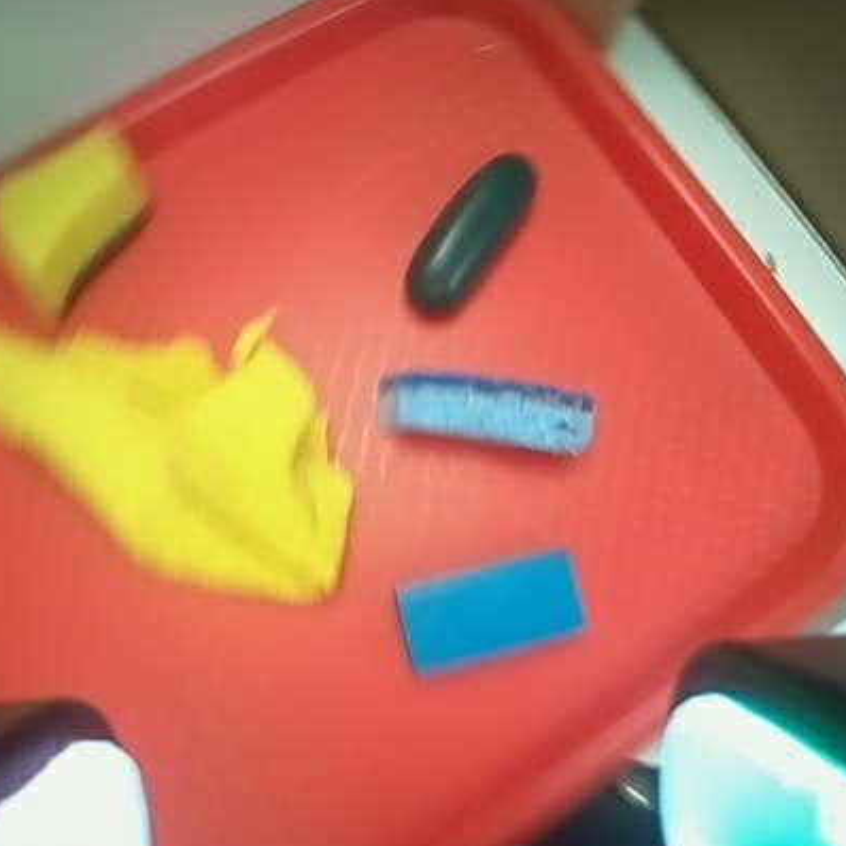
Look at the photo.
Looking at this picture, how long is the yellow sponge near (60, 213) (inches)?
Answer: 2.5 inches
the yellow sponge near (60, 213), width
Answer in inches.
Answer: 1.8 inches
